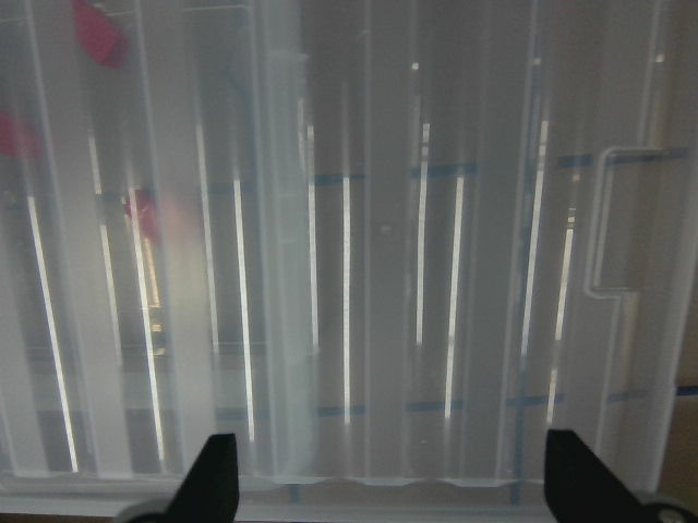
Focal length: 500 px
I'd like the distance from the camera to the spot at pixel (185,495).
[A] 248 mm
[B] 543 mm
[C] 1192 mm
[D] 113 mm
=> D
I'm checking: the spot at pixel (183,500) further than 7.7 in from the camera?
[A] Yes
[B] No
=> B
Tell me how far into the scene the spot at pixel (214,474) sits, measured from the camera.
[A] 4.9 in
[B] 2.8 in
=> A
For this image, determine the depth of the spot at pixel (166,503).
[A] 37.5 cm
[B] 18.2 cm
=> A
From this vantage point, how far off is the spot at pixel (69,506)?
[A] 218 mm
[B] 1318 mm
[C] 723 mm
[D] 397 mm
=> D
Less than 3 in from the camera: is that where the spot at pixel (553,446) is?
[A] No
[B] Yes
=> A
